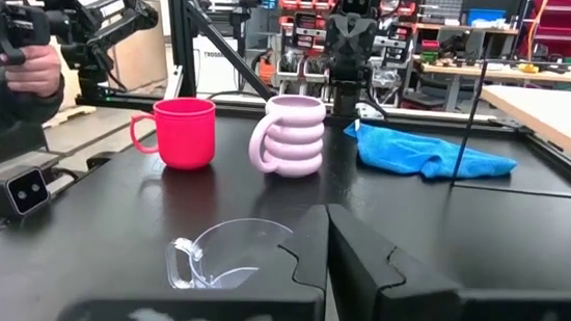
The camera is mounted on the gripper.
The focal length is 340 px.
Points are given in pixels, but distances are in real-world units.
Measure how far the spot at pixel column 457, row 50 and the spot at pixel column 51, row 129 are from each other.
141.4 in
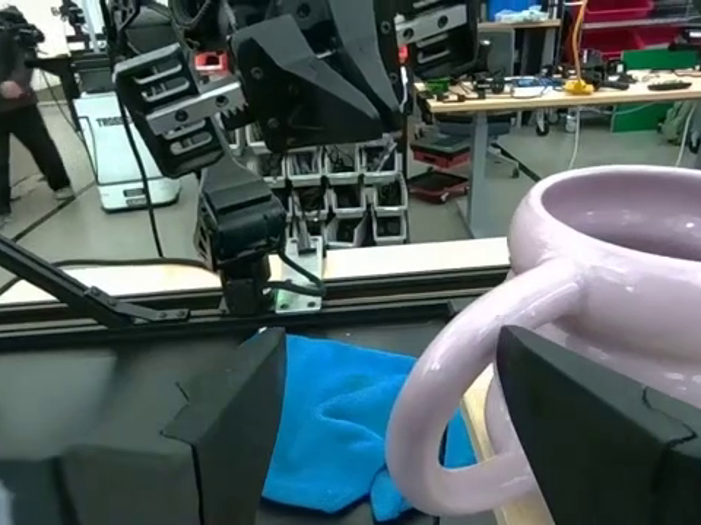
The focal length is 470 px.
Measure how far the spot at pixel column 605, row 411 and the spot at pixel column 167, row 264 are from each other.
26.0 in
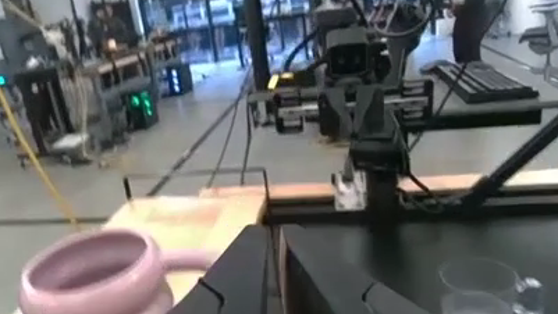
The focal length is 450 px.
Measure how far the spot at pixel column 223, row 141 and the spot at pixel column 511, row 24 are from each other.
140.2 in
